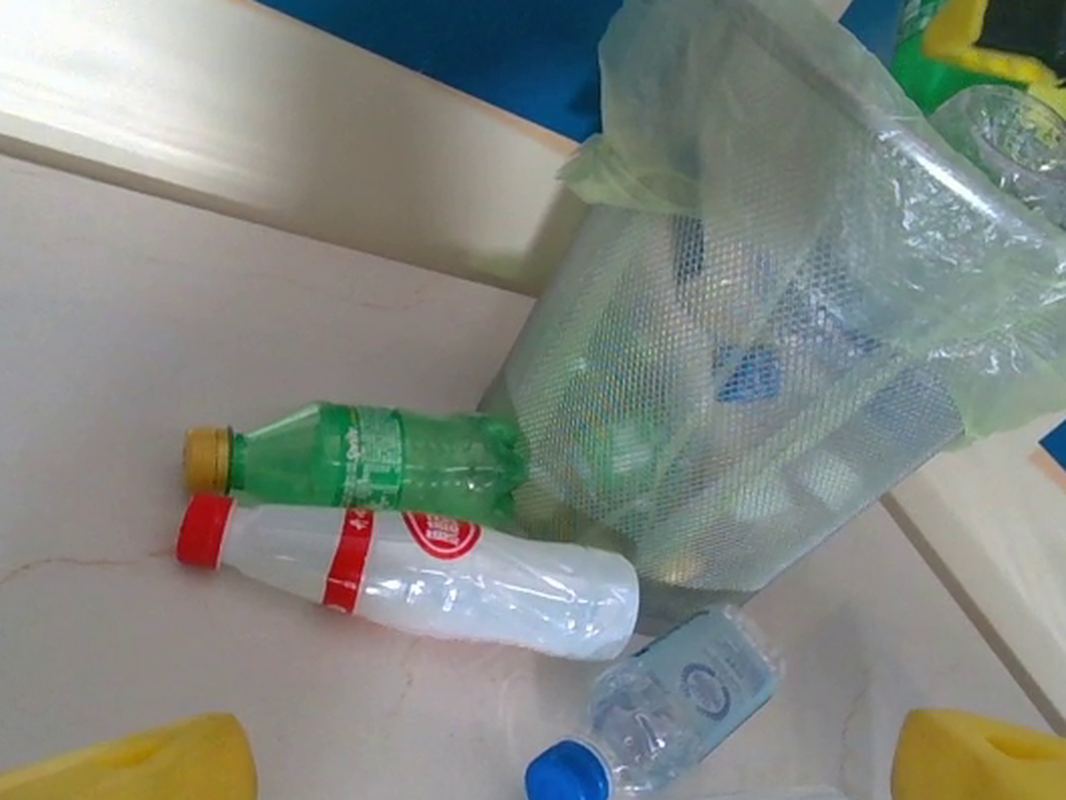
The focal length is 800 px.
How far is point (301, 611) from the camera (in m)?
0.348
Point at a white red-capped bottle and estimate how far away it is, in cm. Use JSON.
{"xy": [430, 575], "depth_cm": 34.0}
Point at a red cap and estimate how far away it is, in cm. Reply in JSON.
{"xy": [202, 530], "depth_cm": 31.9}
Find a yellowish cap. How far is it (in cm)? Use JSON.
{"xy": [206, 458], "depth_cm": 34.5}
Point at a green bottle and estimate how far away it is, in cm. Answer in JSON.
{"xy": [371, 458], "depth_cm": 36.1}
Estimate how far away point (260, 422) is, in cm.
41.5
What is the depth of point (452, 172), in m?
0.603
